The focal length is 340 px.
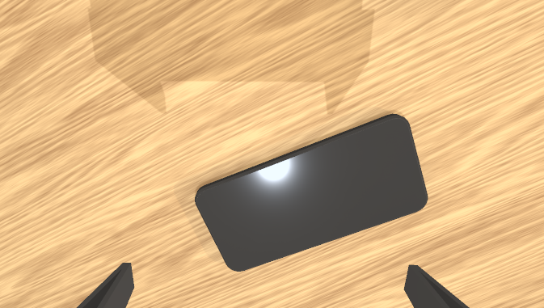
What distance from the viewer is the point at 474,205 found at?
26.2 centimetres

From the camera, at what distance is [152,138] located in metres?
0.23

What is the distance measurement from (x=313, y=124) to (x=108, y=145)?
144 millimetres

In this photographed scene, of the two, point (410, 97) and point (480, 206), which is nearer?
point (410, 97)

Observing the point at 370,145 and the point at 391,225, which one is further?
the point at 391,225

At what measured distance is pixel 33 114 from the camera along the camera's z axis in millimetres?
222

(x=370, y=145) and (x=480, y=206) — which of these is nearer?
(x=370, y=145)

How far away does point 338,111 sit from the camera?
235mm

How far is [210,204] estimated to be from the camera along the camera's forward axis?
0.24 meters

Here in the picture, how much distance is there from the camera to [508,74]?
23.5 centimetres

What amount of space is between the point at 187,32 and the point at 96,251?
180 millimetres

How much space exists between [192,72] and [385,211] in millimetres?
167

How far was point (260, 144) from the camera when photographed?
0.781 ft

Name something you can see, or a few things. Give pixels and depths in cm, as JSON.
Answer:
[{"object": "phone", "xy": [315, 194], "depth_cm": 24.3}]

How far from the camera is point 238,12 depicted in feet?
0.70

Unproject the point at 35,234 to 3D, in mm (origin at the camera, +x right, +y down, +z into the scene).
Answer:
(-184, 62, 248)

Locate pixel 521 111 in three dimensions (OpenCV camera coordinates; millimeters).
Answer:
(167, -28, 243)
